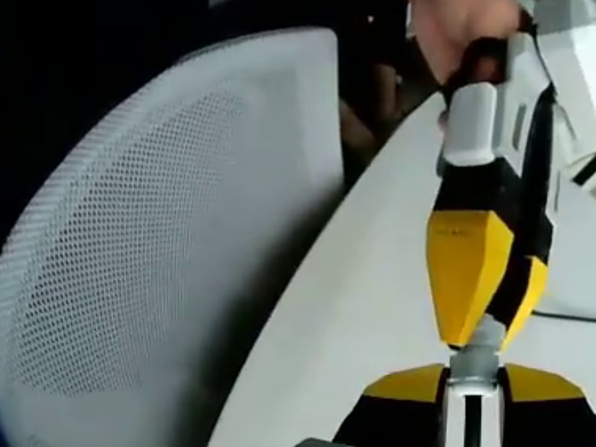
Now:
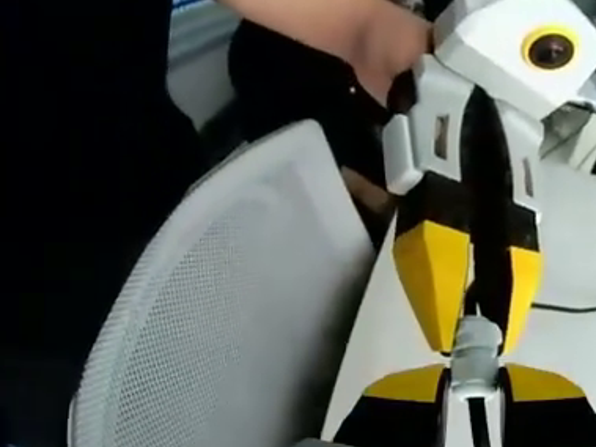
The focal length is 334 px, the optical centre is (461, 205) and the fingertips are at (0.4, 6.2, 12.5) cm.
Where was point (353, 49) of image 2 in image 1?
out of view
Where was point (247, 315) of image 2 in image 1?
[195, 217]
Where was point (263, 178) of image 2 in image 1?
[257, 76]
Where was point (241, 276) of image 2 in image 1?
[198, 173]
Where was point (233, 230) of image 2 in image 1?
[206, 121]
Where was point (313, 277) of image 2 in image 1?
[275, 197]
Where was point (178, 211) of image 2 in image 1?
[158, 81]
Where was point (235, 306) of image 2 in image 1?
[183, 204]
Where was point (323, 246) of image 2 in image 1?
[296, 169]
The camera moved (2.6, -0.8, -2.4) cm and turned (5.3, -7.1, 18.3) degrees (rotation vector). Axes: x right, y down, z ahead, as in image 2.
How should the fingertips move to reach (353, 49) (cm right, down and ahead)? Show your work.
In image 1: out of view, so can't triangulate
Depth: about 22.7 cm
Right of the camera: about -8.4 cm
Down from the camera: about -11.9 cm
Offset = (right, down, depth) - fingertips = (-8.4, -11.9, 22.7) - (0.4, 6.2, 12.5) = (-8.8, -18.1, 10.2) cm
Would closing now pinch that exact spot? no
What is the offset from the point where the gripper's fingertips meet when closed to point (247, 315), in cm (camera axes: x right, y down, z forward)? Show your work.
In image 1: (195, 217)
Lens distortion: too large to triangulate
Depth: about 23.9 cm
Right of the camera: about -18.9 cm
Down from the camera: about 9.8 cm
Offset = (right, down, depth) - fingertips = (-18.9, 9.8, 23.9) - (0.4, 6.2, 12.5) = (-19.3, 3.6, 11.4) cm
Would closing now pinch that exact spot? no
